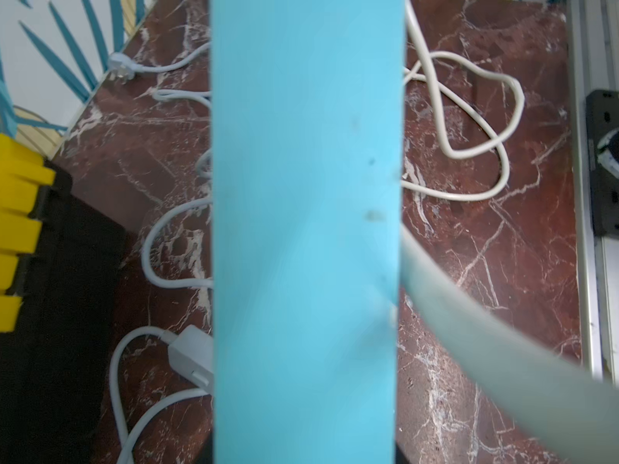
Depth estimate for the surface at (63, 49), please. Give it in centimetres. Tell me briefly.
From the viewpoint of this photo, the surface at (63, 49) is 39.2 centimetres away.

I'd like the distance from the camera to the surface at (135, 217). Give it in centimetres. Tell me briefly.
Looking through the camera, the surface at (135, 217) is about 33.9 centimetres away.

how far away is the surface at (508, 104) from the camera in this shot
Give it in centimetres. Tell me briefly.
The estimated depth of the surface at (508, 104) from the camera is 37.8 centimetres.

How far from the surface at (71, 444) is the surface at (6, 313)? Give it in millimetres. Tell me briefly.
Measured point to point, the surface at (6, 313) and the surface at (71, 444) are 145 millimetres apart.

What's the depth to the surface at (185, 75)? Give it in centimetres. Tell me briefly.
The distance between the lens and the surface at (185, 75) is 42.1 centimetres.

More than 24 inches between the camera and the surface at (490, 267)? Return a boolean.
false

